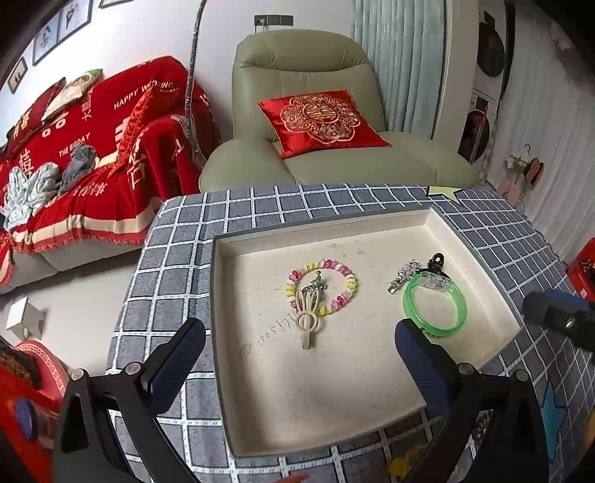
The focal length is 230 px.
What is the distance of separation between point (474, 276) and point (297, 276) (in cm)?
21.7

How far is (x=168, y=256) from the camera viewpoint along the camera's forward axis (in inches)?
10.02

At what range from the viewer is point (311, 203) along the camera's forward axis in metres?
0.342

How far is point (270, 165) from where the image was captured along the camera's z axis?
594mm

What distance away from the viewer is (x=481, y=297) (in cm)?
21.0

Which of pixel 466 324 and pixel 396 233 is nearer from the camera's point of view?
pixel 466 324

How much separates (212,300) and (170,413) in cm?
11.2

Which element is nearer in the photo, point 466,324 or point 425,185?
point 466,324

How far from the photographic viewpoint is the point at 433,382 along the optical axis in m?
0.065

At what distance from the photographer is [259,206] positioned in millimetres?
334

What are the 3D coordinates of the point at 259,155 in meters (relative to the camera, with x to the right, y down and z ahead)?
(-0.121, -0.290, 0.625)

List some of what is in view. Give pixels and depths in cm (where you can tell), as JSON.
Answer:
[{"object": "cream tray", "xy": [372, 394], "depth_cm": 15.3}, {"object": "silver sparkly clip", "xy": [405, 276], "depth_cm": 22.9}, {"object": "worktop", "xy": [179, 260], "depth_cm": 25.1}, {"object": "pastel bead bracelet", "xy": [322, 286]}, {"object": "cream hair clip", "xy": [308, 322], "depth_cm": 19.3}]

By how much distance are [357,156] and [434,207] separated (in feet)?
1.564

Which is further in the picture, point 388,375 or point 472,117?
point 472,117

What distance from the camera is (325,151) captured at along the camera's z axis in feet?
2.351

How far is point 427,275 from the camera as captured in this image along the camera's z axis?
0.723 ft

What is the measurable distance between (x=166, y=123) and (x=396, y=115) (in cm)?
111.2

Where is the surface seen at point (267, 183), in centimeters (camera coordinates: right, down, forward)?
(-7.7, -17.0, 52.8)
